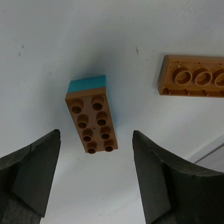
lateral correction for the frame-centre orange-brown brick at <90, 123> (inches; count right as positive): -0.2
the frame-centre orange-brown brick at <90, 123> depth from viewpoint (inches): 5.9
